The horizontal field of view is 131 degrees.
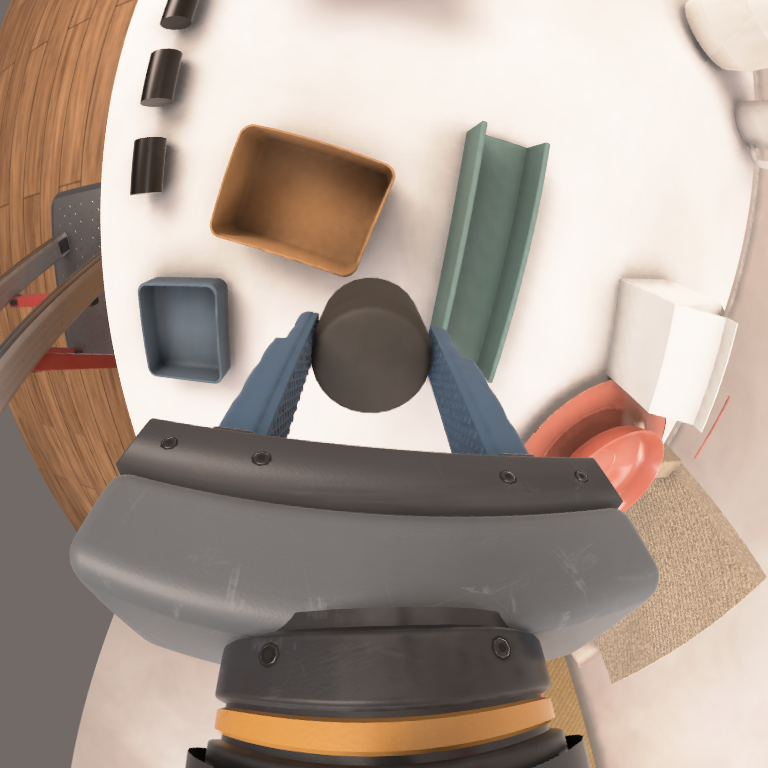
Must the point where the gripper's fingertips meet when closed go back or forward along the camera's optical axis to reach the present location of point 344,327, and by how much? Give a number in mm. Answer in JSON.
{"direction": "back", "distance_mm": 37}

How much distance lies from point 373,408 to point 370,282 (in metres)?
0.079

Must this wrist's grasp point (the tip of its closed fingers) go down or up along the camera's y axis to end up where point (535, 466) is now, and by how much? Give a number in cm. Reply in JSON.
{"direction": "down", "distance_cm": 5.1}

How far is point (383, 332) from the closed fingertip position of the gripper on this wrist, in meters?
0.036

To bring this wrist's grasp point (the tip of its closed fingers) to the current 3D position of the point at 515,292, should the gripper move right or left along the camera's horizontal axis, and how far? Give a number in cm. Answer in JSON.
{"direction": "right", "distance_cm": 11.6}

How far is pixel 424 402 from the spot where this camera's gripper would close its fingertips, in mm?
169

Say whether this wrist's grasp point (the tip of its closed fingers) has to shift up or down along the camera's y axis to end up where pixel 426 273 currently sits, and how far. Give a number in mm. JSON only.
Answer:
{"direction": "up", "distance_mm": 71}

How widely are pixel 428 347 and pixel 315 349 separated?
0.197ft

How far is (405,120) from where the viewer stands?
0.731ft

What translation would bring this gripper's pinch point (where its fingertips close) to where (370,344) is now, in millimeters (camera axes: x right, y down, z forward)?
(0, 9, -32)

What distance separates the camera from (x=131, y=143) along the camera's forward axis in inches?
7.93

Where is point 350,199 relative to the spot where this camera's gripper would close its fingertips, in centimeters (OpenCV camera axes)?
(-2.1, -12.7, 4.9)

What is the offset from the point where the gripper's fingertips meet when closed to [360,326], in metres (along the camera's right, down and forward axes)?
(-0.005, 0.000, -0.037)

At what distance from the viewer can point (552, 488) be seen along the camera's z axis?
0.074m

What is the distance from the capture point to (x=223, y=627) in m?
0.039

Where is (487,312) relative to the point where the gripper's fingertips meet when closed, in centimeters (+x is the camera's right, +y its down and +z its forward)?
(10.5, -3.9, 9.8)

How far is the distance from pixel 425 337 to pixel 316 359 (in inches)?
2.33

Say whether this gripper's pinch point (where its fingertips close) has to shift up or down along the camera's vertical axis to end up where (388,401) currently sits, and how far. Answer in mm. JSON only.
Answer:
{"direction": "down", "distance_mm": 39}

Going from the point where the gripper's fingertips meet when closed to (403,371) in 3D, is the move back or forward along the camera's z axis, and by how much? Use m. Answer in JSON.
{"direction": "back", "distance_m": 0.023}

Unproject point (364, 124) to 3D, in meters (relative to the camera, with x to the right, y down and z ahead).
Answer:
(-0.016, -0.218, 0.223)
